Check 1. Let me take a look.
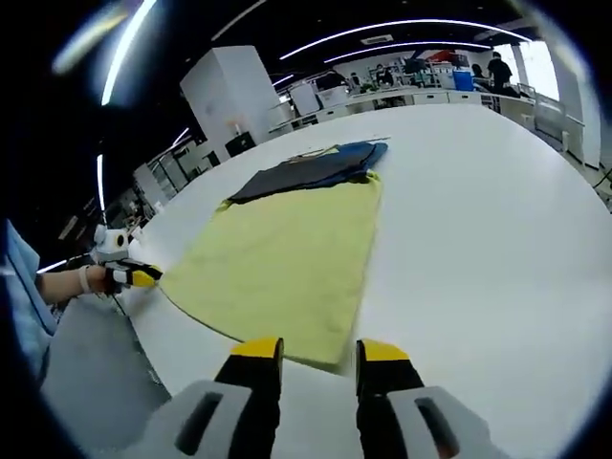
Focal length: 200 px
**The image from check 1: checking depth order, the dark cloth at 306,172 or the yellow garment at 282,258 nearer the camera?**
yellow garment

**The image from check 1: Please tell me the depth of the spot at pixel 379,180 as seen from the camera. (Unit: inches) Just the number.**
10.3

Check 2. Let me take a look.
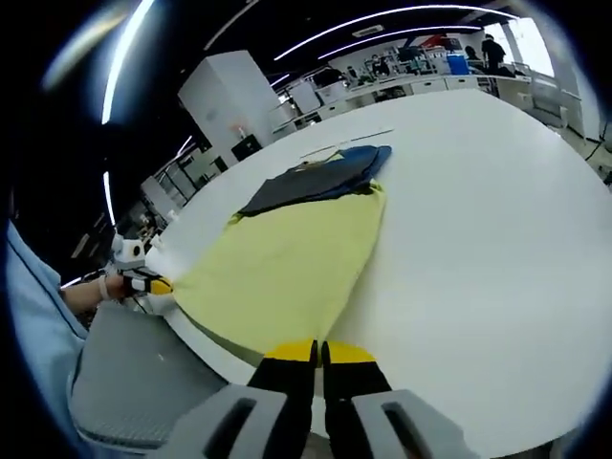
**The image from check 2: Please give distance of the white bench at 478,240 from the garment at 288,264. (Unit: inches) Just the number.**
8.0

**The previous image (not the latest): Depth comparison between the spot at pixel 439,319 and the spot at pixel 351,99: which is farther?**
spot at pixel 351,99

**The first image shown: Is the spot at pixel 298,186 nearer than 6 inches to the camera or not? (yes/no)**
No.

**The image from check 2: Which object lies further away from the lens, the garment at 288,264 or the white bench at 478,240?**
garment

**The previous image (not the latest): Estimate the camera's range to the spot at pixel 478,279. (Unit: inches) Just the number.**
4.5

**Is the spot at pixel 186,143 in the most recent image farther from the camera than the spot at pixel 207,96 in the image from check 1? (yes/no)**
Yes.

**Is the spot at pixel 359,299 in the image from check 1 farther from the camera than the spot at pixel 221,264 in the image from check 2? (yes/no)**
No.

